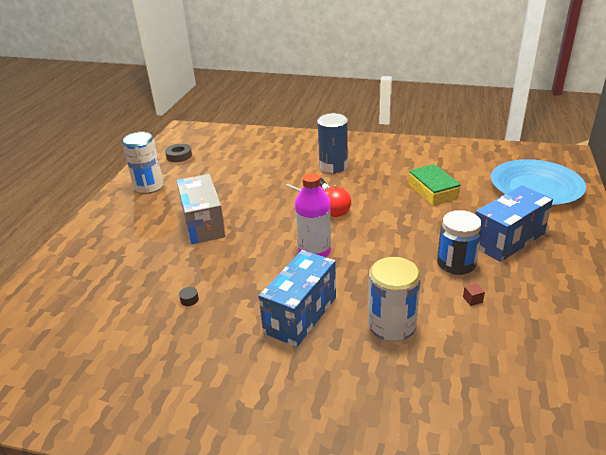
- What depth does the camera see the plate at column 540, row 179 at?
- 119.8 cm
- How far does the cap at column 188, row 296 sit from the box at column 298, row 298?
- 21.5 cm
- What distance is the box at column 298, row 298 from the camera at?
- 81.4 cm
- What distance separates the spot at pixel column 57, row 366 from the camera?
- 83.5 cm
- Depth of the cap at column 188, row 296 from the viewer?
- 92.6 cm
